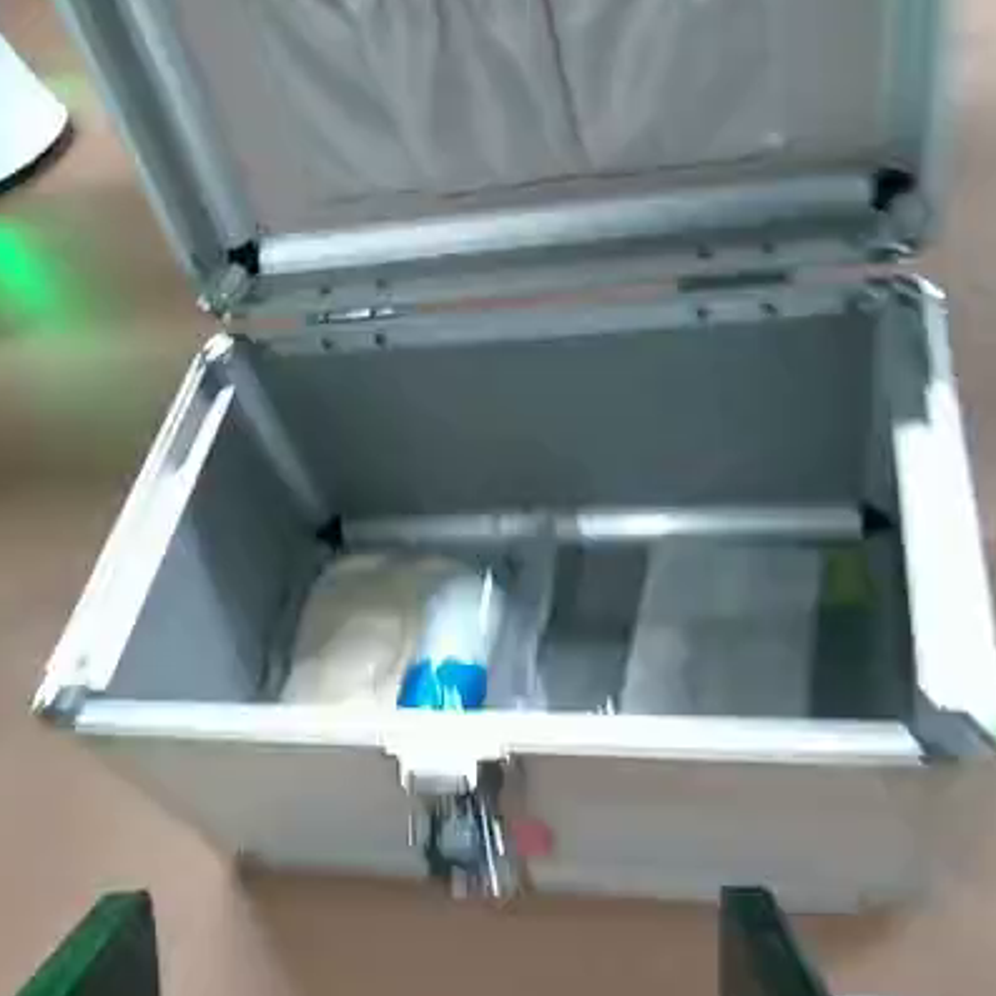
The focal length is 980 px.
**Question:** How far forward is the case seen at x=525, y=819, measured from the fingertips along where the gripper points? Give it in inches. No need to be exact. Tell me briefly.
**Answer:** Approximately 4 in.

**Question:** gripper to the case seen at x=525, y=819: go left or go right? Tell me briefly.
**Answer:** Right!

